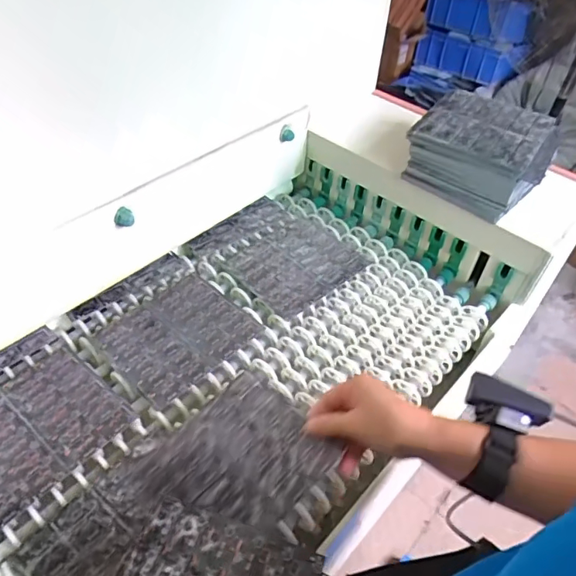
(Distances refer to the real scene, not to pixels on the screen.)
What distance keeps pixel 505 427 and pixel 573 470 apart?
0.06 m

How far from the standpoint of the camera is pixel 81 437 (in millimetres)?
525

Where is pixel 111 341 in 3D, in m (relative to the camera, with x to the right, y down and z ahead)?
(-0.217, 0.066, 0.614)

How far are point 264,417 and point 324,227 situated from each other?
38.0cm

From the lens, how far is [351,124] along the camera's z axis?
0.95 m

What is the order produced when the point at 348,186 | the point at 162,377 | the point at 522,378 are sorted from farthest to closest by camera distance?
the point at 522,378
the point at 348,186
the point at 162,377

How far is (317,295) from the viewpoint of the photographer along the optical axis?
69.6 centimetres

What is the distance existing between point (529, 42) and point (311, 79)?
1503 mm

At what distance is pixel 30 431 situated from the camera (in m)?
0.53

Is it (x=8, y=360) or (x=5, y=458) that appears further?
(x=8, y=360)

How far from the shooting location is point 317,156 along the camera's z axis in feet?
2.74

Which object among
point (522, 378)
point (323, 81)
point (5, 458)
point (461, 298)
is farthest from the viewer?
point (522, 378)

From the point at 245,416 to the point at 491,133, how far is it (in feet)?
1.59

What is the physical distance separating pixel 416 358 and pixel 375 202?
0.28 m

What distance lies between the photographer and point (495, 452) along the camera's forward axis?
432 millimetres

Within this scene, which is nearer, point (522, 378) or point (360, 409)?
point (360, 409)

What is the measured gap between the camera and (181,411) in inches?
22.35

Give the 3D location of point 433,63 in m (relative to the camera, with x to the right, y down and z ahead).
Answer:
(0.711, -1.101, 2.455)

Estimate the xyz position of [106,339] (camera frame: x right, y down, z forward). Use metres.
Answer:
(-0.223, 0.063, 0.616)

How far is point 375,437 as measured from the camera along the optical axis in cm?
46.6

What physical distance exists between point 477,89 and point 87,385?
239.7cm

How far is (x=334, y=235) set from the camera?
796 mm

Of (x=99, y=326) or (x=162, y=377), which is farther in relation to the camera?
(x=99, y=326)
